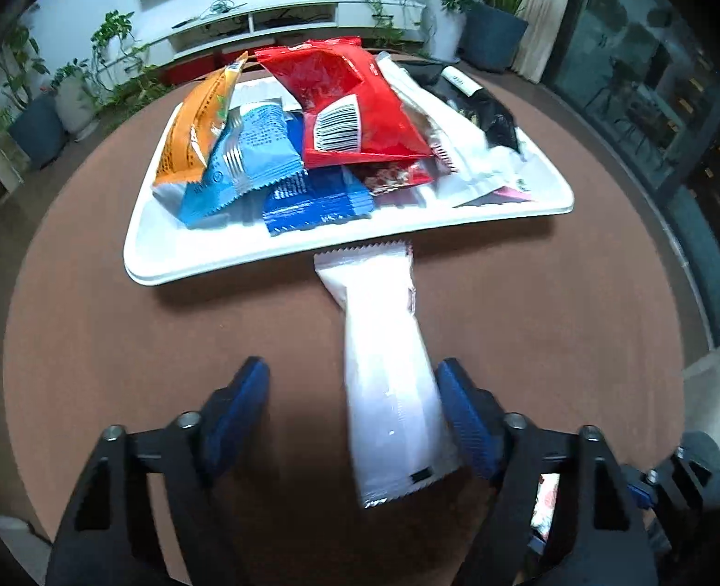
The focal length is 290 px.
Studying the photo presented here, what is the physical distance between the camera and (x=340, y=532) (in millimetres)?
106

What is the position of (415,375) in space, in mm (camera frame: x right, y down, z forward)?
(25, 37, 123)

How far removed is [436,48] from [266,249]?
223.7 centimetres

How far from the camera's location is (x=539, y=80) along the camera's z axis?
1.603 m

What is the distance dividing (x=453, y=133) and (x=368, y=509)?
0.727 ft

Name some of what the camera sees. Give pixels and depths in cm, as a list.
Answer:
- white tray (176, 269): 12.4 cm
- counter (130, 343): 13.8 cm
- long white packet (384, 362): 12.5 cm

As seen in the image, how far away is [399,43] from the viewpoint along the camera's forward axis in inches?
52.75

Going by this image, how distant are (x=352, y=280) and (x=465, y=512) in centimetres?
14.2

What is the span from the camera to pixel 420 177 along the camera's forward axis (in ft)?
0.548

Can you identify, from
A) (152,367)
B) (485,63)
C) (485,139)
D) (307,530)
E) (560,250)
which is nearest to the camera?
(307,530)

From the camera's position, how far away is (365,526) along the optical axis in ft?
0.355

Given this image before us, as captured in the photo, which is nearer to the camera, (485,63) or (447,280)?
(447,280)

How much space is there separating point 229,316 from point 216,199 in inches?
2.74

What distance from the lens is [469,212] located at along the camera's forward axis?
150 millimetres

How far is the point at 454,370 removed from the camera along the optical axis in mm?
112

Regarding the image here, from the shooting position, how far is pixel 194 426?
0.070 meters

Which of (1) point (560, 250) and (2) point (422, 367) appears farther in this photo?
(1) point (560, 250)

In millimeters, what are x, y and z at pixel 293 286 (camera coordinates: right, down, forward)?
(-39, -4, 163)
